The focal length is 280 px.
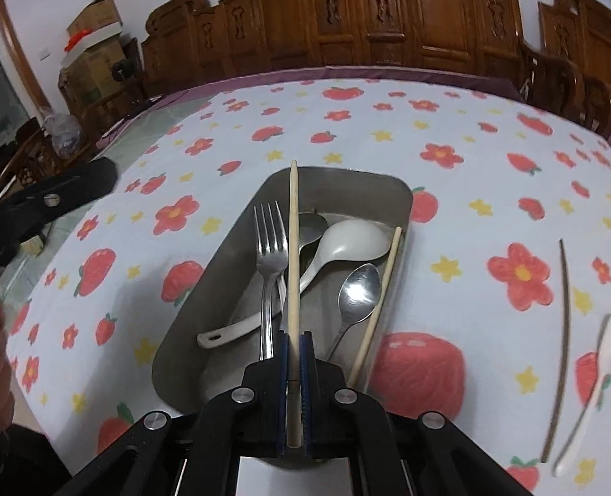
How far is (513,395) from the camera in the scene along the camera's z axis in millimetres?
132

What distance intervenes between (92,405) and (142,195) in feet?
1.043

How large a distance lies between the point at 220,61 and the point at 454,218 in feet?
4.977

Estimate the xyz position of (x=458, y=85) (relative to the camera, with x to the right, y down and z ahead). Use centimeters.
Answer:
(53.3, -57.6, 75.3)

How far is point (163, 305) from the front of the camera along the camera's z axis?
9.31 inches

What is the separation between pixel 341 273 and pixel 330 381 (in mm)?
143

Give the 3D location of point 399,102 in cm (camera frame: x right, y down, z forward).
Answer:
(16.6, -25.7, 42.6)

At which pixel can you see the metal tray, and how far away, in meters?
[340,183], 0.235 meters

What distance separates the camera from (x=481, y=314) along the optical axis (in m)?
0.177

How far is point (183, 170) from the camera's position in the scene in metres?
0.401

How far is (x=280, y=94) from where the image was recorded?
547 millimetres

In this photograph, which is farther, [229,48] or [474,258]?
[229,48]

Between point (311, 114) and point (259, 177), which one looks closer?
point (259, 177)

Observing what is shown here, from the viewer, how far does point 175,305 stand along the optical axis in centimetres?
23.4

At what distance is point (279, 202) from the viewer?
9.80 inches

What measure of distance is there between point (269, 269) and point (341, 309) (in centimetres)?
6.1

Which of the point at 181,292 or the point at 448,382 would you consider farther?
the point at 181,292

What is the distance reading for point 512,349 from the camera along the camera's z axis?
0.153 meters
